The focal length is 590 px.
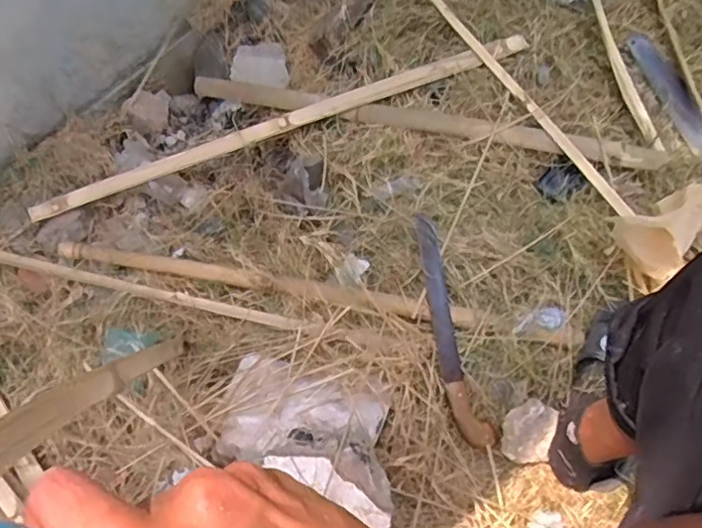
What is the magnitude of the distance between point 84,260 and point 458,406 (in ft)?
1.911

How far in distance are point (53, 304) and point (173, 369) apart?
0.577ft

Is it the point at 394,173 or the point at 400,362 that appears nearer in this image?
the point at 400,362

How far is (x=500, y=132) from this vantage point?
2.965 feet

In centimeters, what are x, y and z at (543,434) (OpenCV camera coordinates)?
(24.9, 22.0, 76.0)

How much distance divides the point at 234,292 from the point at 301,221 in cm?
14.5

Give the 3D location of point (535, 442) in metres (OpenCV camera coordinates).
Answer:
(0.238, 0.229, 0.758)

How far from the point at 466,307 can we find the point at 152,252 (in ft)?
1.549

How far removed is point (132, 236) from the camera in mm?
881

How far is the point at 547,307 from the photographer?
0.817 m

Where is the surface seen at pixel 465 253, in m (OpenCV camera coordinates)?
(0.168, -0.015, 0.862)

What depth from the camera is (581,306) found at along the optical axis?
82.9 cm

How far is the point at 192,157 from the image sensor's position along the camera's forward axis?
3.118ft

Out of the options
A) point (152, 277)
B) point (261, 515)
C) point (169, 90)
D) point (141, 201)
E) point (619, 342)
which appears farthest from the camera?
point (169, 90)

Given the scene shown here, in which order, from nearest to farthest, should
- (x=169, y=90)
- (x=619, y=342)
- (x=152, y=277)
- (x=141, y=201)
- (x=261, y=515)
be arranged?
(x=261, y=515), (x=619, y=342), (x=152, y=277), (x=141, y=201), (x=169, y=90)

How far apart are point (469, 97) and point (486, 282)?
0.992 ft

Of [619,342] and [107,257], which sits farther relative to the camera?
[107,257]

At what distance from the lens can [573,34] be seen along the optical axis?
1005 millimetres

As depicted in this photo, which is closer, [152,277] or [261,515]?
[261,515]

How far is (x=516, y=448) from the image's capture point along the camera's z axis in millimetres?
757

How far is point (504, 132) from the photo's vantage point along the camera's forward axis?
0.903 meters

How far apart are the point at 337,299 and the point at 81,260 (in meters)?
0.393

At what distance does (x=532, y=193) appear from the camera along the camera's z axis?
894 mm
